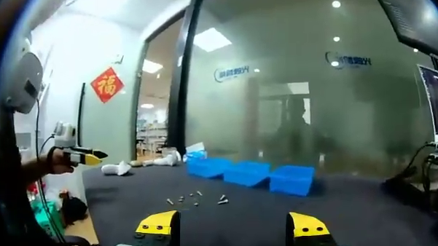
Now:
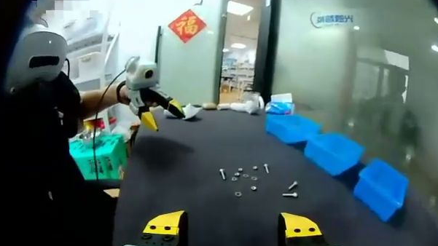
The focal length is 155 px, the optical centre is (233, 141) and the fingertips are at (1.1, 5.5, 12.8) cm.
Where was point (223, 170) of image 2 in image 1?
[170, 199]
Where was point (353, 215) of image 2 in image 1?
[273, 202]
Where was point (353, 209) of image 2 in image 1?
[272, 199]
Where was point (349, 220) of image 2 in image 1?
[270, 206]
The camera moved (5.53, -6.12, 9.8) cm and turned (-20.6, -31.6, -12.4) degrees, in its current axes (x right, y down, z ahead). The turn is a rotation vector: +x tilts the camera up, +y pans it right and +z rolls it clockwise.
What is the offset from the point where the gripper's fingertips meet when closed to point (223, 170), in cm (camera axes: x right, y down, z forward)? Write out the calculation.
Same point in image 1: (170, 199)
Lens distortion: too large to triangulate
Estimated depth: about 28.9 cm
Right of the camera = (x - centre x) * depth / focal length = (223 - 233) * 28.9 / 155 = -1.9 cm
Down from the camera = (y - centre y) * depth / focal length = (170 - 141) * 28.9 / 155 = 5.4 cm
Offset = (right, down, depth) - fingertips = (-1.9, 5.4, 28.9) - (1.1, 5.5, 12.8) = (-3.0, -0.1, 16.1) cm
Is that point where the fingertips would close? no
